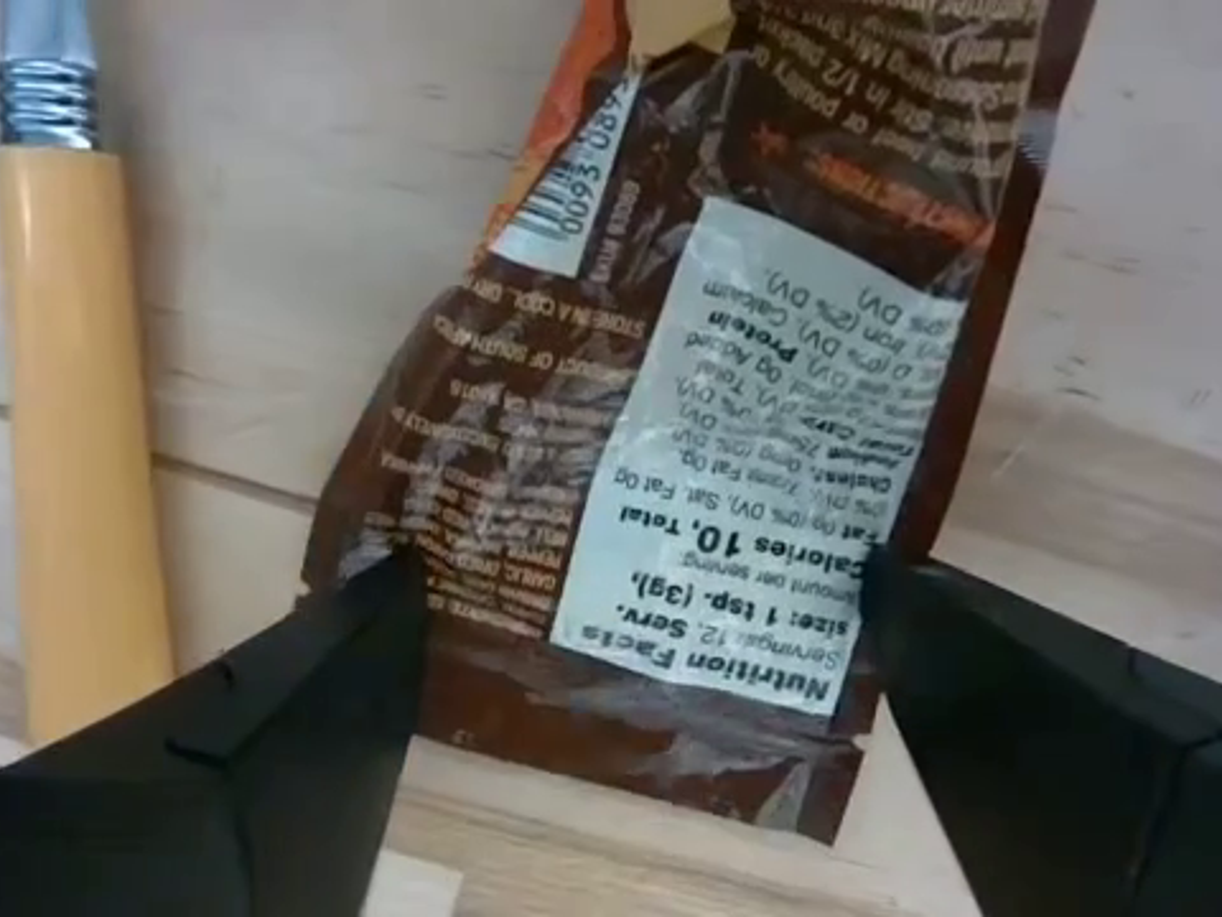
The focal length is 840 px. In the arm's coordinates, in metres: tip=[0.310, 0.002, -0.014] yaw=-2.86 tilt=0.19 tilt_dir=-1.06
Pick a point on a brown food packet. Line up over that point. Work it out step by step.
Brown food packet: pixel (744, 434)
Where the gripper would land: (667, 598)
Error right in the picture: about 0.009 m
Error up in the picture: about 0.022 m
Picture right, in the arm's axes = (cos(yaw), sin(yaw)) = (cos(-2.86), sin(-2.86)) = (-0.961, -0.278)
Picture up, in the arm's axes = (-sin(yaw), cos(yaw)) = (0.278, -0.961)
Move = error right * picture right + error up * picture up = 0.009 * (-0.961, -0.278) + 0.022 * (0.278, -0.961) = (-0.003, -0.024) m
New position = tip + move = (0.310, 0.002) + (-0.003, -0.024) = (0.307, -0.022) m
Length of the move = sqrt((-0.003)^2 + (-0.024)^2) = 0.024 m
Lined up before the move (within 0.02 m)? 0.024 >= 0.02, so no
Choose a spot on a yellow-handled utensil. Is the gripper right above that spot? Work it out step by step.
Yellow-handled utensil: pixel (85, 434)
Where the gripper would land: (667, 598)
Error right in the picture: about -0.068 m
Error up in the picture: about 0.023 m
Picture right, in the arm's axes = (cos(yaw), sin(yaw)) = (cos(-2.86), sin(-2.86)) = (-0.961, -0.278)
Picture up, in the arm's axes = (-sin(yaw), cos(yaw)) = (0.278, -0.961)
Move = error right * picture right + error up * picture up = -0.068 * (-0.961, -0.278) + 0.023 * (0.278, -0.961) = (0.072, -0.003) m
New position = tip + move = (0.310, 0.002) + (0.072, -0.003) = (0.382, -0.001) m
Length of the move = sqrt(0.072^2 + (-0.003)^2) = 0.072 m
Lined up (within 0.02 m)? 0.072 >= 0.02, so no
